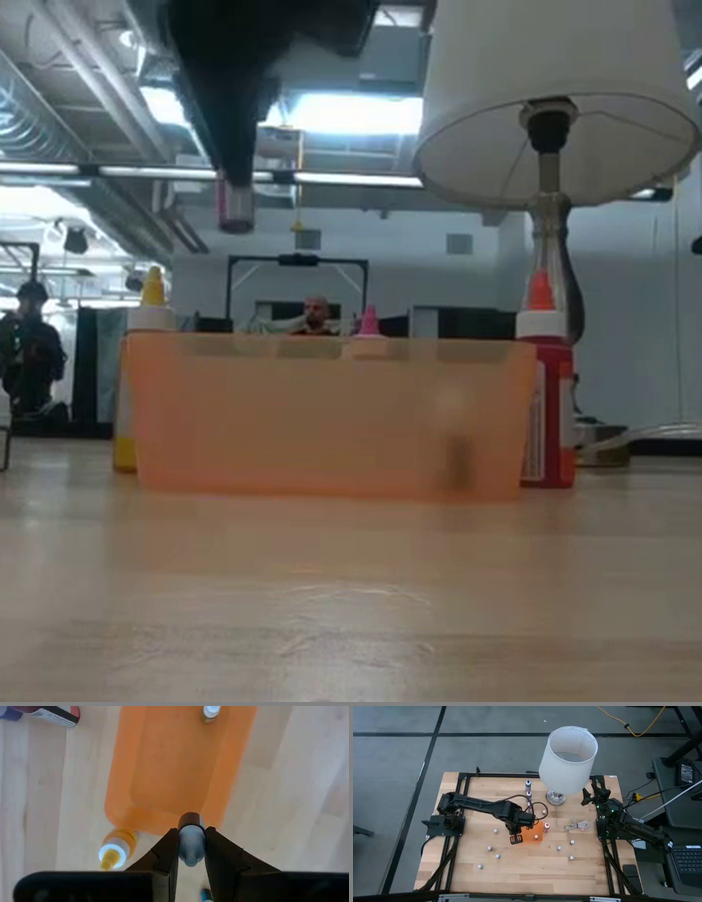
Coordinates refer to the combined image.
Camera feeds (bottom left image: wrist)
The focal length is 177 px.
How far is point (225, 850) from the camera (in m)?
0.074
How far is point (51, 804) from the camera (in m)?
0.255
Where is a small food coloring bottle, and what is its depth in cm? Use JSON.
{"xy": [190, 844], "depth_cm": 9.2}
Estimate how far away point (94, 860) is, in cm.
27.6
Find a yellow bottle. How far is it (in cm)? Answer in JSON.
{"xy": [113, 852], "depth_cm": 16.5}
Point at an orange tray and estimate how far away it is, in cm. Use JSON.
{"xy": [180, 766], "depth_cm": 23.9}
